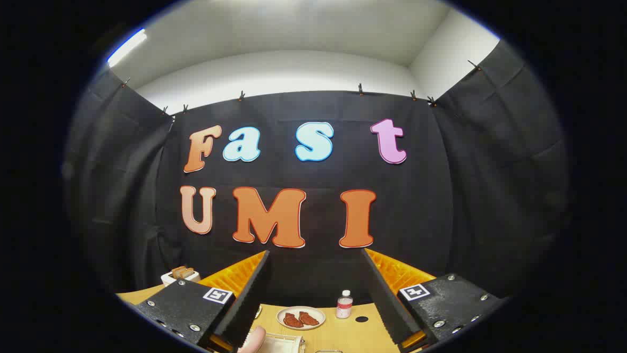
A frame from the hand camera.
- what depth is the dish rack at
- not in frame
- What's the camera depth reading for the spot at pixel (253, 213)?
- approx. 72.6 centimeters
